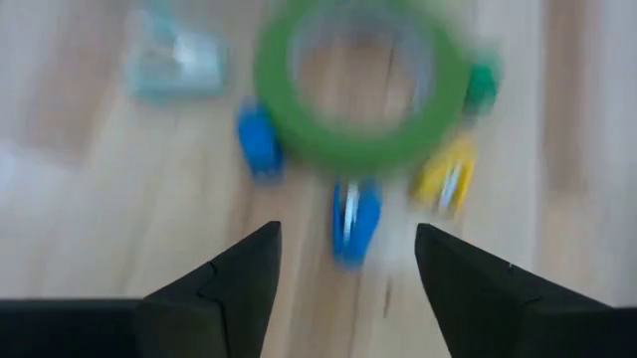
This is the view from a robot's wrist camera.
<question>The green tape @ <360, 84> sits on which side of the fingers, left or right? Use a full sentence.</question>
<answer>Horizontally, the green tape @ <360, 84> is offset from the gripper to the right.</answer>
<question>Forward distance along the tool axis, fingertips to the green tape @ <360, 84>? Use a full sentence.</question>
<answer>The along-axis distance from the fingertips to the green tape @ <360, 84> works out to 11.7 cm.</answer>
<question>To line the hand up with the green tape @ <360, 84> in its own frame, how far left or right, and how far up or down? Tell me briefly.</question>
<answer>Go 1.4 cm right and 4.2 cm up.</answer>
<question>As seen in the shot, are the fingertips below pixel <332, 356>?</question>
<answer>No.</answer>
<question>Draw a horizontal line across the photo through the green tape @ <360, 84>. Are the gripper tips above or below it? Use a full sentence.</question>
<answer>In the photo, the gripper tips are below the green tape @ <360, 84>.</answer>
